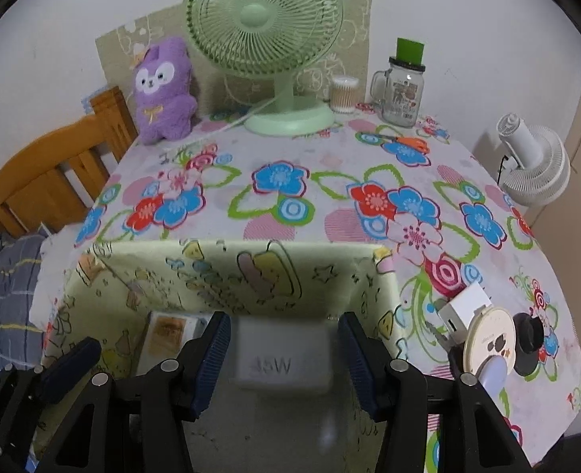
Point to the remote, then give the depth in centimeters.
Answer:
(170, 333), 16.0 centimeters

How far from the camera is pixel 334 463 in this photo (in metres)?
0.114

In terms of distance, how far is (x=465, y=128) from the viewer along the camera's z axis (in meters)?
0.567

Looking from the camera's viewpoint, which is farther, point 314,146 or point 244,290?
point 314,146

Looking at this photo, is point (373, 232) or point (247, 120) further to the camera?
point (247, 120)

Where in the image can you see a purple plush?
(162,89)

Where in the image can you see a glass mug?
(402, 93)

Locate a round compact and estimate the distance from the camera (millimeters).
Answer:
(486, 341), 142 millimeters

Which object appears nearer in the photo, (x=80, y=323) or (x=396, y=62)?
(x=80, y=323)

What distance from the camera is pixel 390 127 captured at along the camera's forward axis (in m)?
0.421

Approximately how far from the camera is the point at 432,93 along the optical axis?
0.491 m

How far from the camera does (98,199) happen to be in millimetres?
325

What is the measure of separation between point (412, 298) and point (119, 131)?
0.629m

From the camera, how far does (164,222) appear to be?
27.6 cm

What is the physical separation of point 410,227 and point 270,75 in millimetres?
282

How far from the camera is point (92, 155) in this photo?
46.1cm

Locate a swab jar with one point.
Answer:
[344, 93]

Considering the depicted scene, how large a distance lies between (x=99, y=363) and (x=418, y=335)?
25.2 cm

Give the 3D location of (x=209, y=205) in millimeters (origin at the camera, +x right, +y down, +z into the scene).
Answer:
(-98, -39, 289)

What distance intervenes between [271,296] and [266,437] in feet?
0.344

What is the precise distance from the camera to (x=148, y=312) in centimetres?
18.2

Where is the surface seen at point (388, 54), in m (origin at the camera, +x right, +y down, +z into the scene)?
(0.226, -0.423, 0.421)

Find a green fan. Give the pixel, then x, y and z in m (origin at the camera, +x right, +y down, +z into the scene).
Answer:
(282, 61), at (-0.009, -0.240, 0.276)
